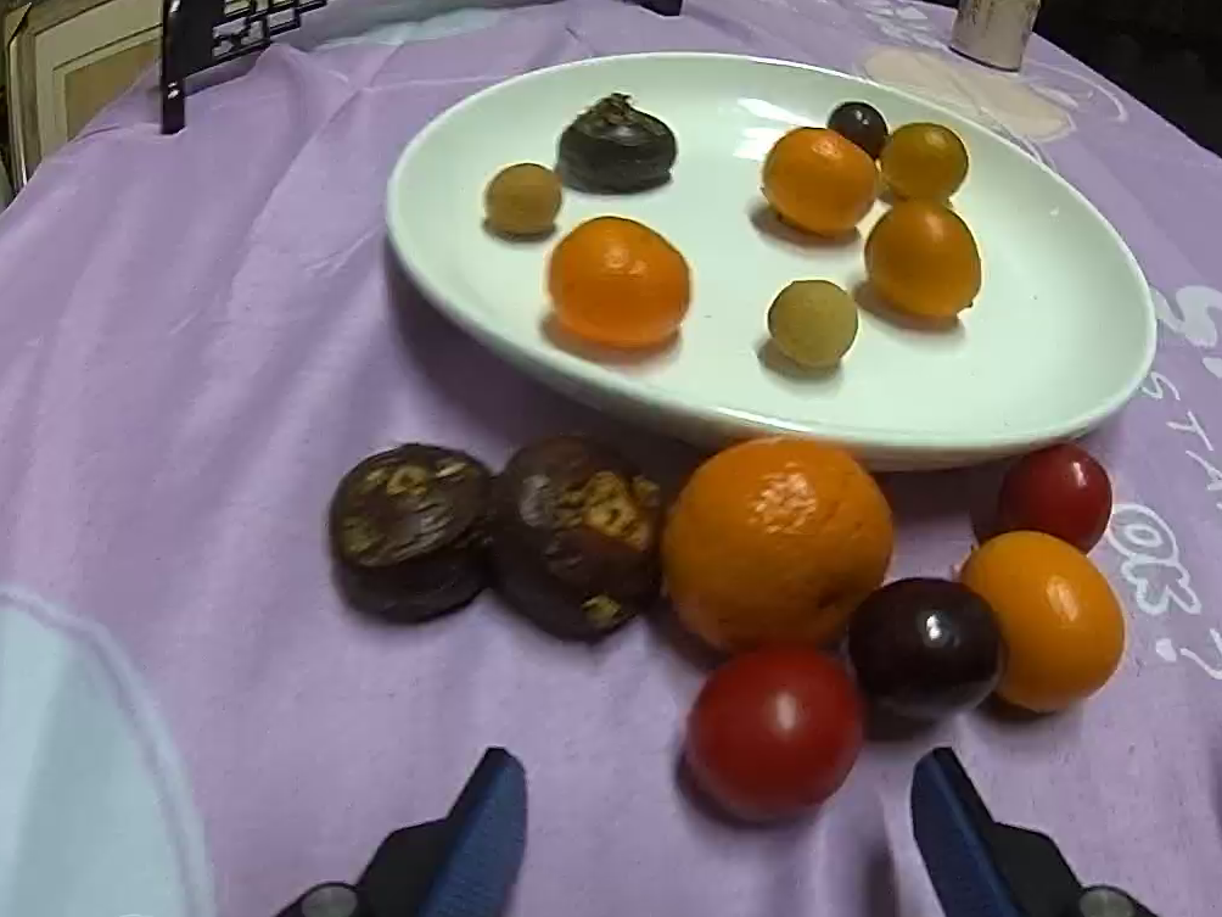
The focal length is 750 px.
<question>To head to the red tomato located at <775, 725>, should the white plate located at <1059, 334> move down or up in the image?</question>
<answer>down</answer>
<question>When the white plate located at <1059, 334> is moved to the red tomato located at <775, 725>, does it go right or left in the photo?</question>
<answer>left</answer>
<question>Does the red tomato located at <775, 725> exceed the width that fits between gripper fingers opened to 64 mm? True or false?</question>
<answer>False.</answer>
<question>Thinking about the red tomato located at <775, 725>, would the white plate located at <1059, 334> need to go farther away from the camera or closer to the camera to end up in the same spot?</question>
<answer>closer</answer>
